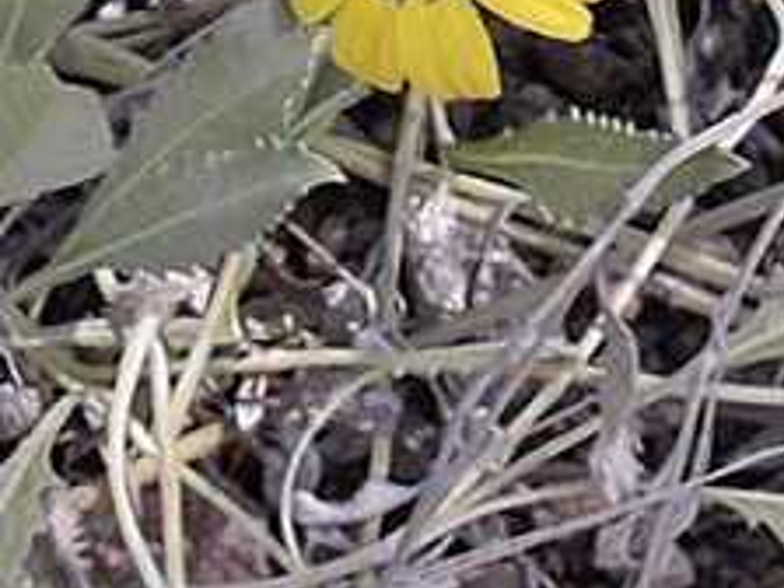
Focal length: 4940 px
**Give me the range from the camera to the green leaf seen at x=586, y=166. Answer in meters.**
0.588 meters

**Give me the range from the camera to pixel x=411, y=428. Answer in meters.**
0.599 meters

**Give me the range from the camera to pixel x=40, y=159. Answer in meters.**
0.543 meters

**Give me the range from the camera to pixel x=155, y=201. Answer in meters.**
0.569 meters

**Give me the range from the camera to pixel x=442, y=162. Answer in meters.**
0.612 meters

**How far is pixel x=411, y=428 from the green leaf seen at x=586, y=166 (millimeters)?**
40 millimeters

